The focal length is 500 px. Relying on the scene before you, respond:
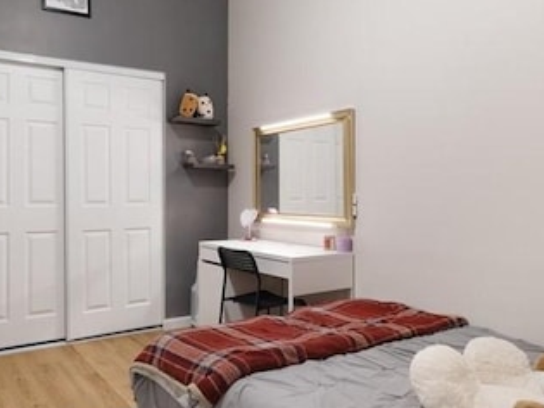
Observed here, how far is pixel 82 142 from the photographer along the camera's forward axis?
349 cm

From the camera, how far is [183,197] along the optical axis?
402 cm

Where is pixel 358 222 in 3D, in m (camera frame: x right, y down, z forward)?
(0.52, 0.11, 3.13)

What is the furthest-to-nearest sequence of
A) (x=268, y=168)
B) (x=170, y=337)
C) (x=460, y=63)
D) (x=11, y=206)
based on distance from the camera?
(x=268, y=168) > (x=11, y=206) > (x=460, y=63) > (x=170, y=337)

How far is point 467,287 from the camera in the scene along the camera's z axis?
253 cm

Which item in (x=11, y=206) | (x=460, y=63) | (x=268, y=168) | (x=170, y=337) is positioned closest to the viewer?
(x=170, y=337)

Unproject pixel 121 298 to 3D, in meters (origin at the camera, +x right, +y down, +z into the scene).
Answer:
(-1.16, 0.72, 3.71)

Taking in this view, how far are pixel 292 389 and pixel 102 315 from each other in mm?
2428

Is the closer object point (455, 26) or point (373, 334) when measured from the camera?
point (373, 334)

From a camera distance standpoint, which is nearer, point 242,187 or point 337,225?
point 337,225

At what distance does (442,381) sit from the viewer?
1.47 metres

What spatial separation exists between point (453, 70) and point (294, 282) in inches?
55.1

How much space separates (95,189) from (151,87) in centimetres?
92

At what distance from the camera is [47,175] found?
3362 mm

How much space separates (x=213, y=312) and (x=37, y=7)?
96.0 inches

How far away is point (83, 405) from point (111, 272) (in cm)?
129

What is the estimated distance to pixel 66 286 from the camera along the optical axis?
3.45 meters

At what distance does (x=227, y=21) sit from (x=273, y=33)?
2.28 feet

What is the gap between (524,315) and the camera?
2.30m

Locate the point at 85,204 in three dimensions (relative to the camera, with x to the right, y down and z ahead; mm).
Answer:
(-1370, 7, 3510)

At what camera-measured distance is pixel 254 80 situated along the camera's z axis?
3959 millimetres

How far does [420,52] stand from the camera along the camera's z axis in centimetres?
272

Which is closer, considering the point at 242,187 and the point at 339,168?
the point at 339,168
